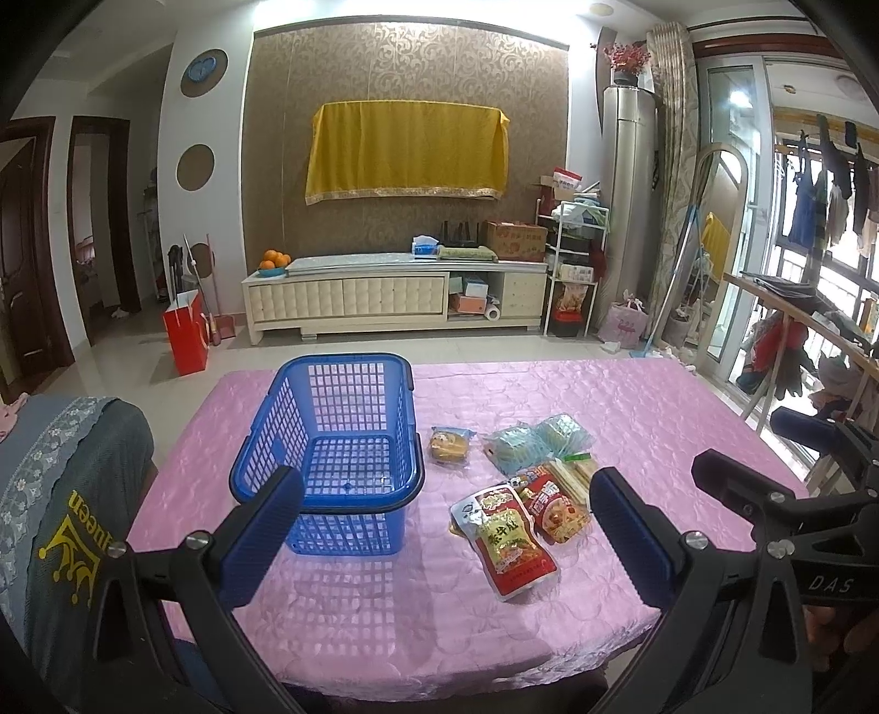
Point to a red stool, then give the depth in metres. not visible
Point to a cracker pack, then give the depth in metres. [574, 475], 0.412 m
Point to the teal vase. can't see any teal vase
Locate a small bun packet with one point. [451, 445]
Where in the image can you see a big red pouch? [508, 541]
